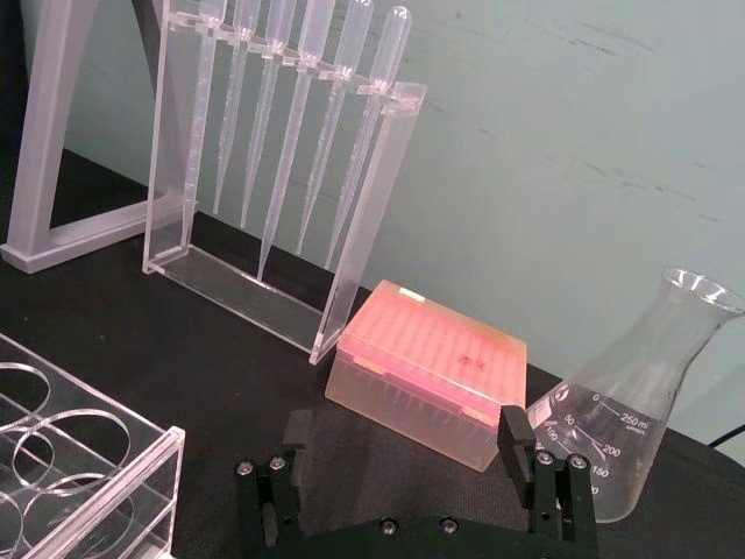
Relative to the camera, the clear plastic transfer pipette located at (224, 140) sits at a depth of thirty centimetres.
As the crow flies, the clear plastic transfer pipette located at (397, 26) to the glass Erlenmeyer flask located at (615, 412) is twenty-four centimetres.
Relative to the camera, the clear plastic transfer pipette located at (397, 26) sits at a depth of twenty-three centimetres.
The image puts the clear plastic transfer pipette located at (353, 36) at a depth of twenty-four centimetres.
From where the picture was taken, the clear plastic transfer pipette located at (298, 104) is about twenty-seven centimetres away.
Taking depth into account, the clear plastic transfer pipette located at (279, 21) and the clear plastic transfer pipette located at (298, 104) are four centimetres apart.
